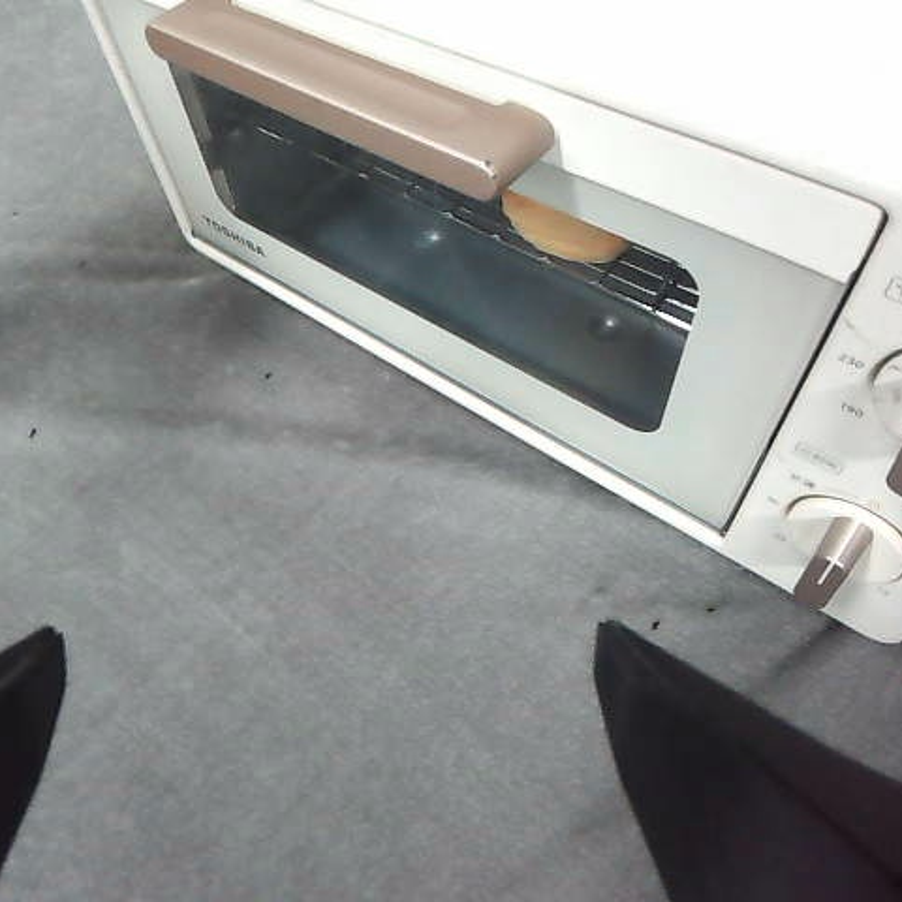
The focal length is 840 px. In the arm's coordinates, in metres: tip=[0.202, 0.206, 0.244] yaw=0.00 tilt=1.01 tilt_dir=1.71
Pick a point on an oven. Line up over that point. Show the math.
Oven: at (532, 196)
Spot straight below the gripper: (458, 894)
Error right in the image ≈ 0.047 m
Error up in the image ≈ 0.156 m
Image right, in the arm's axes = (cos(yaw), sin(yaw)) = (cos(0.00), sin(0.00)) = (1.000, 0.000)
Image up, in the arm's axes = (-sin(yaw), cos(yaw)) = (0.000, 1.000)
Move = error right * image right + error up * image up = 0.047 * (1.000, 0.000) + 0.156 * (0.000, 1.000) = (0.047, 0.156) m
Target = tip + move = (0.202, 0.206) + (0.047, 0.156) = (0.249, 0.362) m
Length of the move = sqrt(0.047^2 + 0.156^2) = 0.163 m
Lined up to begin with (within 0.02 m)? 0.163 >= 0.02, so no
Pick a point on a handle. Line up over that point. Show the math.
Handle: at (474, 145)
Spot straight below the gripper: (458, 894)
Error right in the image ≈ 0.031 m
Error up in the image ≈ 0.139 m
Image right, in the arm's axes = (cos(yaw), sin(yaw)) = (cos(0.00), sin(0.00)) = (1.000, 0.000)
Image up, in the arm's axes = (-sin(yaw), cos(yaw)) = (0.000, 1.000)
Move = error right * image right + error up * image up = 0.031 * (1.000, 0.000) + 0.139 * (0.000, 1.000) = (0.031, 0.139) m
Target = tip + move = (0.202, 0.206) + (0.031, 0.139) = (0.233, 0.345) m
Length of the move = sqrt(0.031^2 + 0.139^2) = 0.142 m
Lined up to begin with (within 0.02 m)? 0.142 >= 0.02, so no
